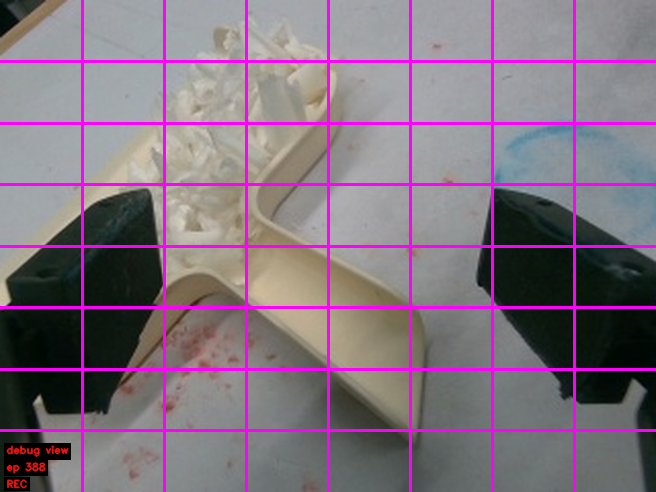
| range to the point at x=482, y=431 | 11.4 centimeters |
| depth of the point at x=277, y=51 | 17.5 centimeters |
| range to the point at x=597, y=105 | 15.5 centimeters |
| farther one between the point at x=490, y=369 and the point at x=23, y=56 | the point at x=23, y=56 |
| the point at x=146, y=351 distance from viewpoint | 14.8 centimeters |
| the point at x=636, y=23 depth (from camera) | 16.8 centimeters |
